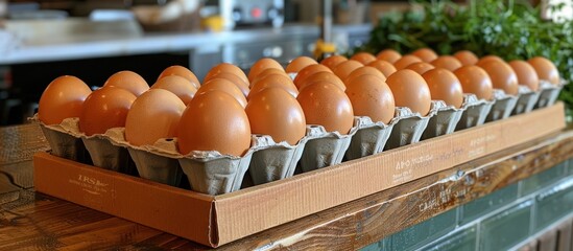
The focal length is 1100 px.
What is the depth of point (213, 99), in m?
0.76
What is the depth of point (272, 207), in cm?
77.2
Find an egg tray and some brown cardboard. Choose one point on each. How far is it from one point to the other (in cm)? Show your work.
Egg tray: at (282, 154), depth ≈ 77.7 cm
Brown cardboard: at (281, 195), depth ≈ 77.5 cm
Offset across the image ≈ 2.9 cm
Depth offset = 77.7 − 77.5 = 0.2 cm
Straight-line distance = √(offset across the image² + depth offset²) = √(2.9² + 0.2²) = 2.9 cm
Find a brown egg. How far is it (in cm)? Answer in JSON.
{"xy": [214, 124], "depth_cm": 75.2}
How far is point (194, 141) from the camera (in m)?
0.75
